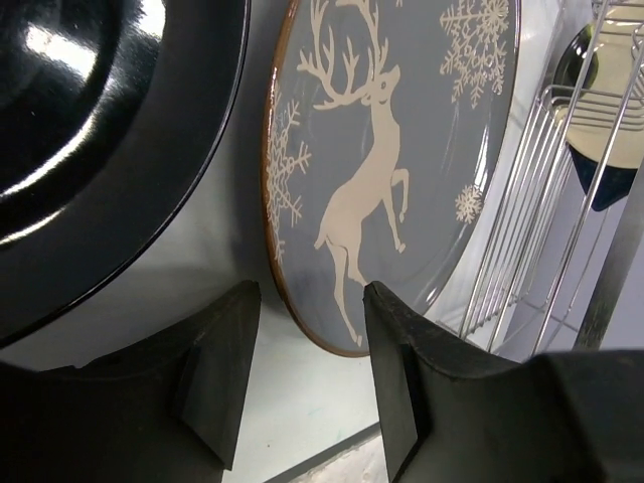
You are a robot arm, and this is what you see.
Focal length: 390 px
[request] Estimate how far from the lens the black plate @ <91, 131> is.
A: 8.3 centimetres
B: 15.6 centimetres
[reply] A: 8.3 centimetres
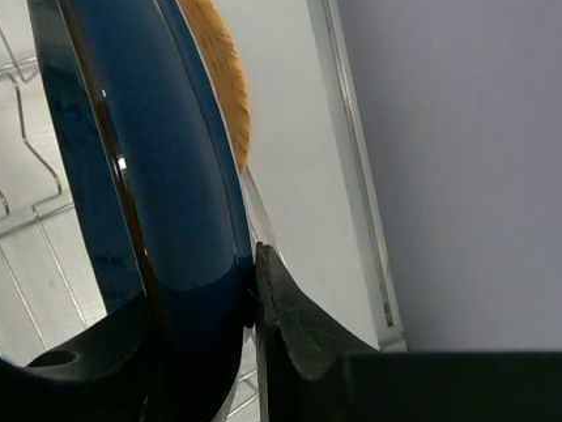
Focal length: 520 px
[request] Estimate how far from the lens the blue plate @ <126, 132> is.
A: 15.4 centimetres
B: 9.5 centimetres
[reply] B: 9.5 centimetres
